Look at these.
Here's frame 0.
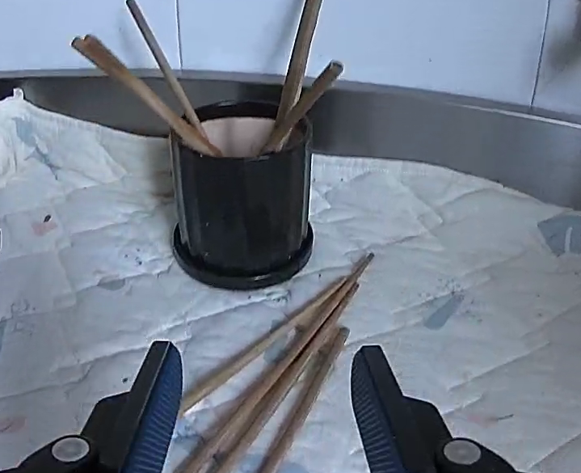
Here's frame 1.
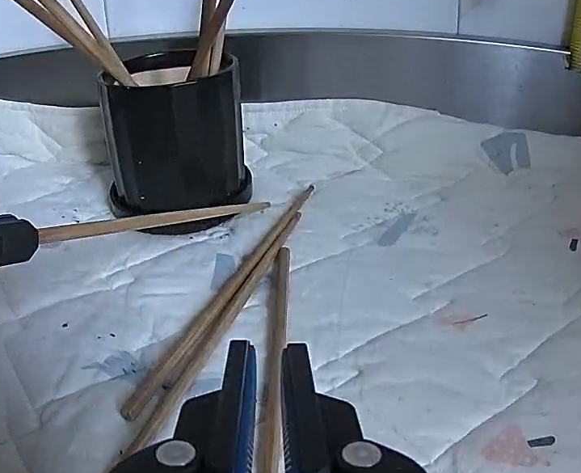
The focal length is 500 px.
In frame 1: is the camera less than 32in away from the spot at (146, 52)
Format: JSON {"result": true}
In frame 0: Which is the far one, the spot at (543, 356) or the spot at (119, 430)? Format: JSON {"result": "spot at (543, 356)"}
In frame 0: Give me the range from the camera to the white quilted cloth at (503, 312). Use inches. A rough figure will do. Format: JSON {"result_in": 14}
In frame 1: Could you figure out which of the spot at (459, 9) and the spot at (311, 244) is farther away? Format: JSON {"result": "spot at (459, 9)"}
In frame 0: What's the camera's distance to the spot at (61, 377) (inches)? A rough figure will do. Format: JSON {"result_in": 12}
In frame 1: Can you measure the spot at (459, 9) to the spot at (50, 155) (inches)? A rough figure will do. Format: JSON {"result_in": 17}
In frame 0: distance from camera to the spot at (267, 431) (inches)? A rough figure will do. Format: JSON {"result_in": 11}
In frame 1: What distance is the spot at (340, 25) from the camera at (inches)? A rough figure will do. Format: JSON {"result_in": 17}
